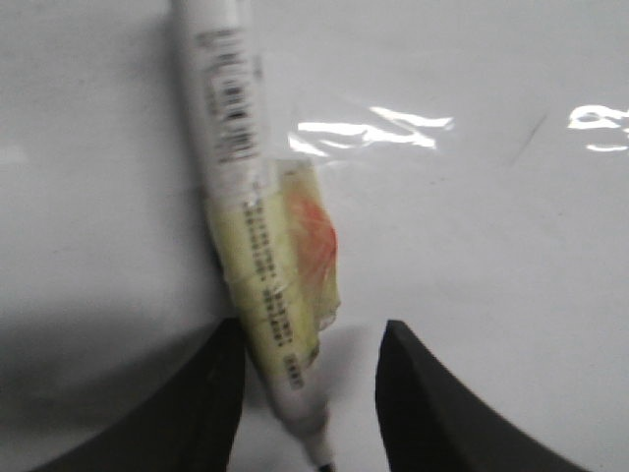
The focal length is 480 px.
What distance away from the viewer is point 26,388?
0.127 m

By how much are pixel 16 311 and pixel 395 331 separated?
92mm

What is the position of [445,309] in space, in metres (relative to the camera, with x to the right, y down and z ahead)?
(0.039, 0.028, 0.145)

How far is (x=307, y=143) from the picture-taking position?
120 mm

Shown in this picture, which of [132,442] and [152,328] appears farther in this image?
[152,328]

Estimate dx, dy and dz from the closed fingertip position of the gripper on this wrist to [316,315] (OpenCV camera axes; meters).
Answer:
(0.001, -0.009, 0.003)

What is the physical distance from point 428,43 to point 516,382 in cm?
11.1

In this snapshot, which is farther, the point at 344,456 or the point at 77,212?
the point at 344,456

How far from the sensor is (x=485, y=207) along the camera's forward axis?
0.449 feet

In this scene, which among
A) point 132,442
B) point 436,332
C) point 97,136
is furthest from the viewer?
point 436,332

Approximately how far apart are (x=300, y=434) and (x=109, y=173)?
0.081 metres

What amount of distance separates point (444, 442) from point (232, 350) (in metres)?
0.045

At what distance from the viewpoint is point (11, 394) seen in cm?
12.6

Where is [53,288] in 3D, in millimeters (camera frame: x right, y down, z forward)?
(-64, 18, 120)

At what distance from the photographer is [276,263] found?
0.103 metres

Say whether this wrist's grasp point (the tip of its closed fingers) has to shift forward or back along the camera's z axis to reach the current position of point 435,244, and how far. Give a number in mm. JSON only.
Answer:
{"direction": "forward", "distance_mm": 20}

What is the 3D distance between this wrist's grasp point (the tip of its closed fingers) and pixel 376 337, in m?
0.033

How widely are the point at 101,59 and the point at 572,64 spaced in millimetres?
117

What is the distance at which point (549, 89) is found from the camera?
0.129 metres

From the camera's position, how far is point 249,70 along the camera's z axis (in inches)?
3.76

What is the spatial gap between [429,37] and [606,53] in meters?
0.049

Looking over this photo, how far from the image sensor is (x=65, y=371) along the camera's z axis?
12.7cm

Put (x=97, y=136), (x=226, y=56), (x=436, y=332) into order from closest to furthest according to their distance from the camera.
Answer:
(x=226, y=56) → (x=97, y=136) → (x=436, y=332)

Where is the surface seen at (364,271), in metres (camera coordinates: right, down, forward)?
(0.014, 0.016, 0.136)

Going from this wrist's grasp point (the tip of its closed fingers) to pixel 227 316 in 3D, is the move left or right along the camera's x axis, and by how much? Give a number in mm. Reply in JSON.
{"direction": "left", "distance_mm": 24}

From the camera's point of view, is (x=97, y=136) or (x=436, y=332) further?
(x=436, y=332)

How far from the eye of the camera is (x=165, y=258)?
125mm
